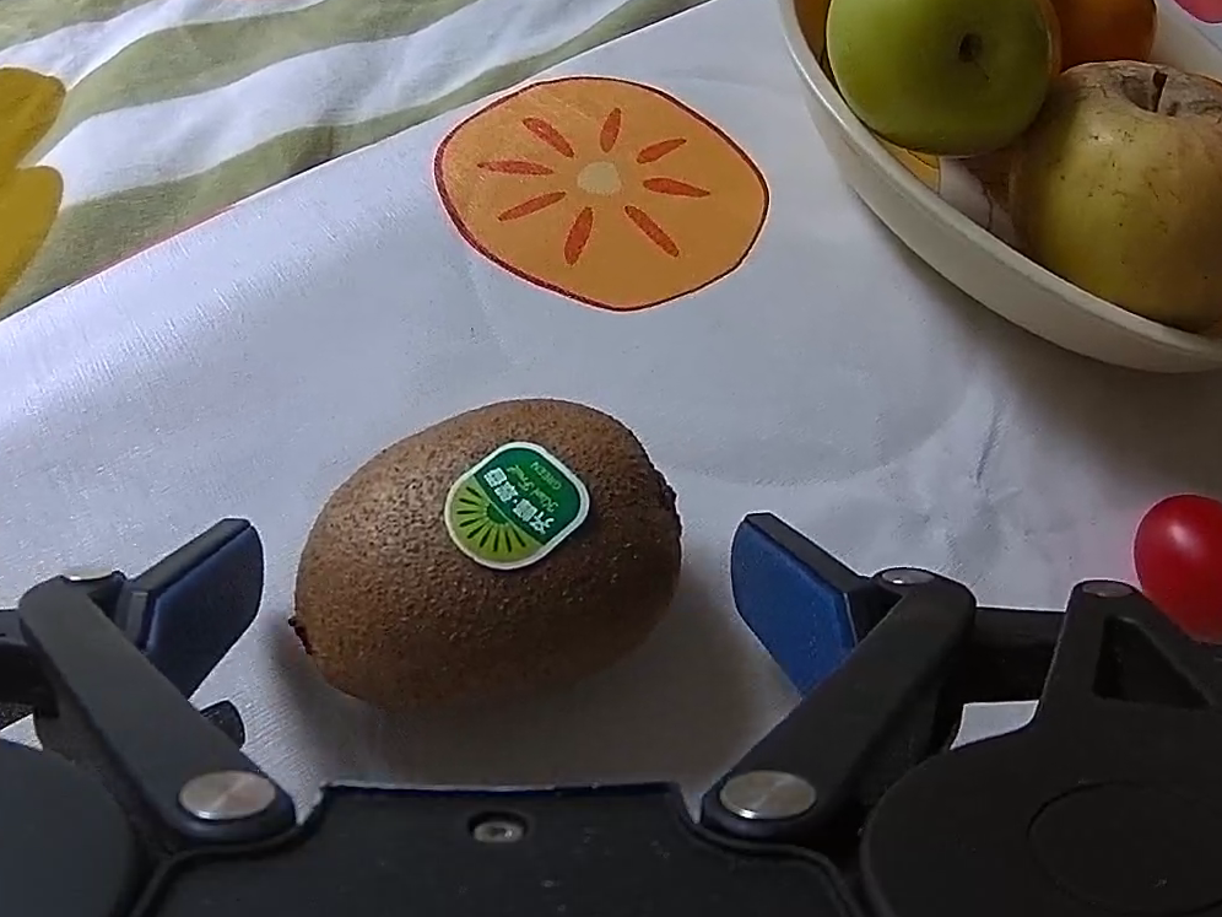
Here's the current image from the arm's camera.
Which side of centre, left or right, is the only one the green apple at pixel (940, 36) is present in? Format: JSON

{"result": "right"}

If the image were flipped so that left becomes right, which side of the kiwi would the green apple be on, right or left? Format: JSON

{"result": "left"}

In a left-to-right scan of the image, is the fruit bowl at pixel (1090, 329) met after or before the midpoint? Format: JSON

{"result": "after"}

